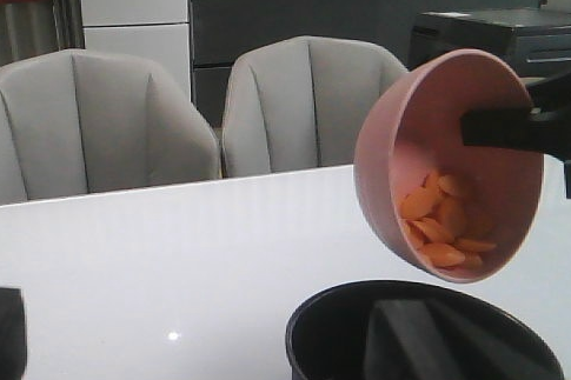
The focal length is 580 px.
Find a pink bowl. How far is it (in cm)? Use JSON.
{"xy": [410, 135], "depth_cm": 39.5}
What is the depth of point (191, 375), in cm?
50.1
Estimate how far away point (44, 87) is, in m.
1.13
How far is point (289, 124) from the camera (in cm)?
124.3
